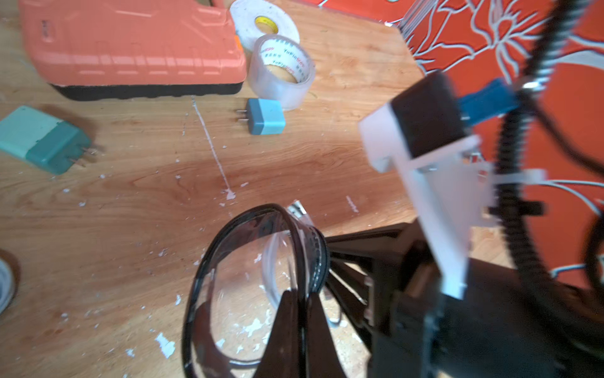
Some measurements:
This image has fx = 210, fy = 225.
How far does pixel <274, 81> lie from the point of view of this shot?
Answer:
11 in
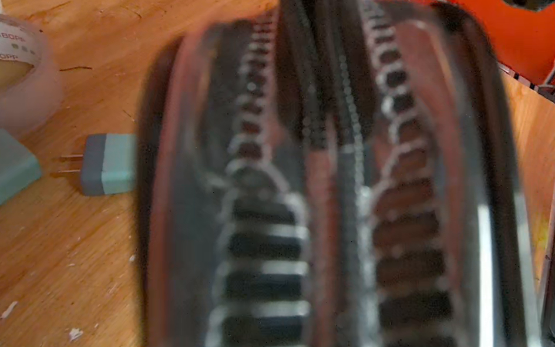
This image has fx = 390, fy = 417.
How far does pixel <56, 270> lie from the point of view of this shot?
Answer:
13 in
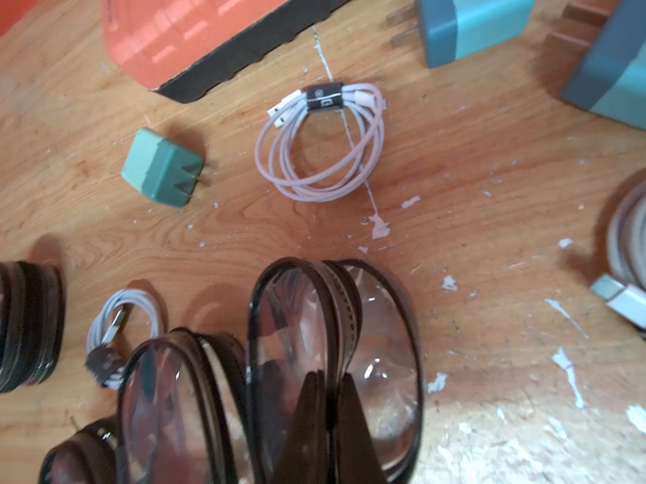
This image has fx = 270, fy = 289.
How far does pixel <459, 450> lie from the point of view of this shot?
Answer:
5 in
